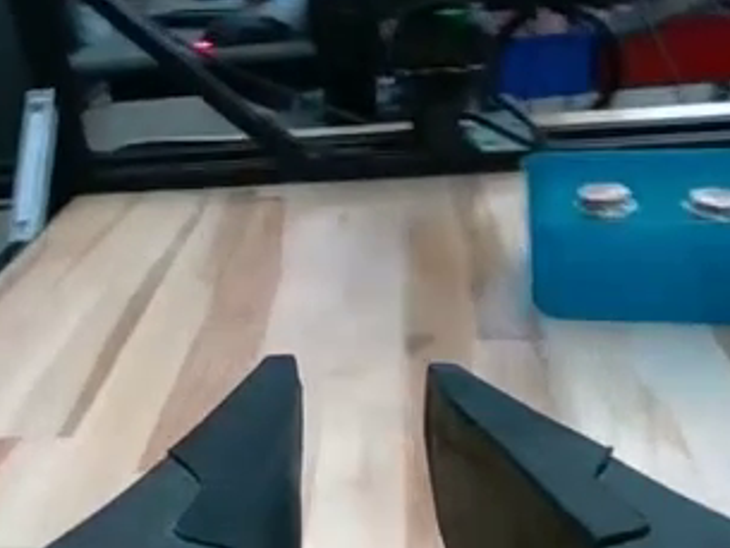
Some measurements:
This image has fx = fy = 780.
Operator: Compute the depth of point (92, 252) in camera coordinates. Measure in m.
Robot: 0.618
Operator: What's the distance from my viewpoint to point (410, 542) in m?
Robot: 0.328
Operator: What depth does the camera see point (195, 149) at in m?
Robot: 0.784
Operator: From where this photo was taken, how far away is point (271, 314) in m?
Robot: 0.508
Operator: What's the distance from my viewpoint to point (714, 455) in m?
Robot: 0.369
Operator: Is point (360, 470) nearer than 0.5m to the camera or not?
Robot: yes
